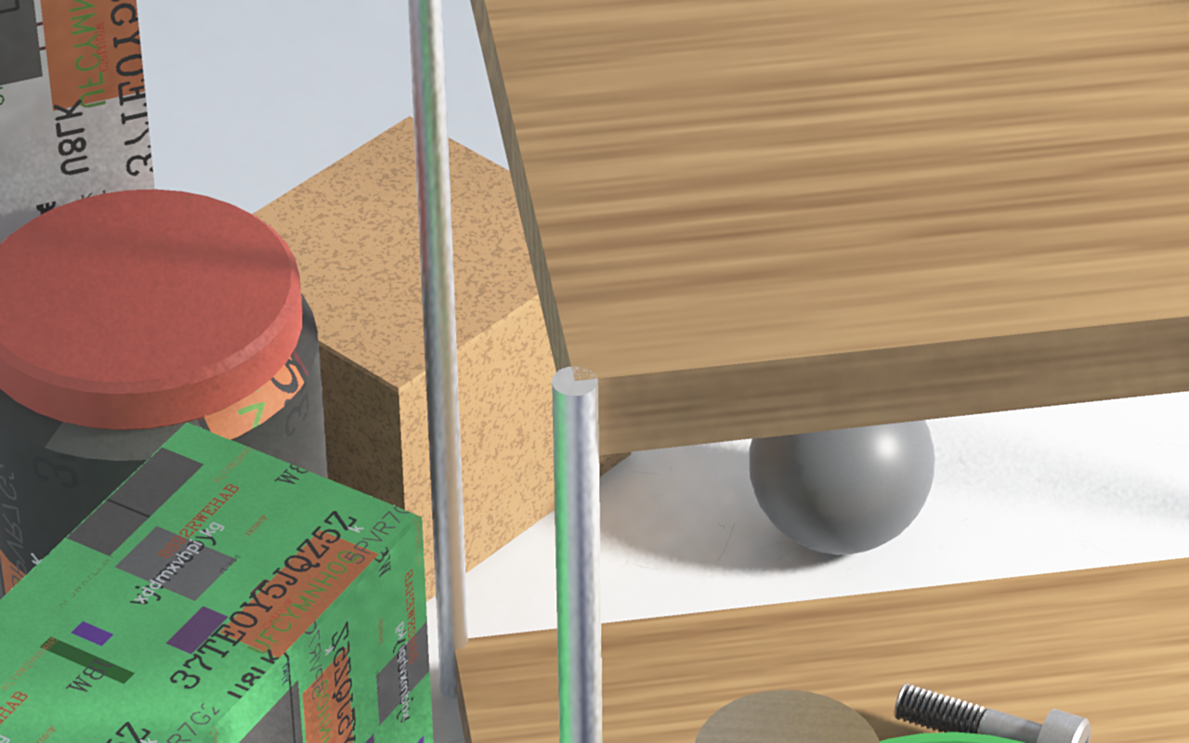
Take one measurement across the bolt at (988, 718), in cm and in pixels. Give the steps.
Actual size ≈ 5.1 cm
Edges: (895, 703), (1090, 736)
Size in pixels = √((1090 − 895)² + (736 − 703)²) = 198 px
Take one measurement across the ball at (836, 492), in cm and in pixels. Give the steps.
Actual size ≈ 4.8 cm
Edges: (758, 501), (931, 482)
Size in pixels = √((931 − 758)² + (501 − 482)²) = 174 px
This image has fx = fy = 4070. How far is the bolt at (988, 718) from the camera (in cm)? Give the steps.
Depth = focal length × actual size ÷ size in pixels = 4070 × 5.1 ÷ 198 = 104.8 cm
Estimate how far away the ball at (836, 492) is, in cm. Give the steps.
Depth = focal length × actual size ÷ size in pixels = 4070 × 4.8 ÷ 174 = 112.3 cm
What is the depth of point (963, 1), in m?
0.80
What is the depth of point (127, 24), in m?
1.01
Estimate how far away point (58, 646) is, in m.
0.78
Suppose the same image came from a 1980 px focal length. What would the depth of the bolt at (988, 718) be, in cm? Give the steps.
Depth = focal length × actual size ÷ size in pixels = 1980 × 5.1 ÷ 198 = 51.0 cm
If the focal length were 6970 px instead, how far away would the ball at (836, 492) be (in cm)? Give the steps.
Depth = focal length × actual size ÷ size in pixels = 6970 × 4.8 ÷ 174 = 192.3 cm
